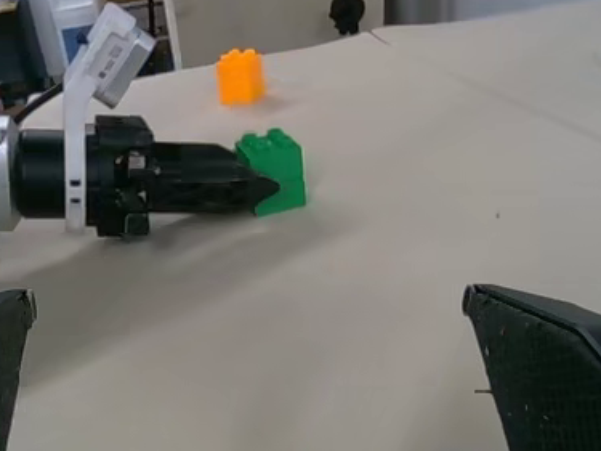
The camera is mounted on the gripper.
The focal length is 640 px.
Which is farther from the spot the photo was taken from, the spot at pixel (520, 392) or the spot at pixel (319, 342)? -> The spot at pixel (319, 342) is further.
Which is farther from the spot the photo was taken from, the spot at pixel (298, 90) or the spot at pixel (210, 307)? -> The spot at pixel (298, 90) is further.
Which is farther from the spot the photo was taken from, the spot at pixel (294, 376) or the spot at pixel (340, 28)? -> The spot at pixel (340, 28) is further.
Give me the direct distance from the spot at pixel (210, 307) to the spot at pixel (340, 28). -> The distance is about 39.6 inches.
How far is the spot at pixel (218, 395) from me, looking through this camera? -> 9.4 inches.
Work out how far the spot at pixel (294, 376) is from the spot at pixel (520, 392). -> Roughly 6.4 inches.
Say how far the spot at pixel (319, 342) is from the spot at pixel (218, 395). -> Somewhere around 1.9 inches.
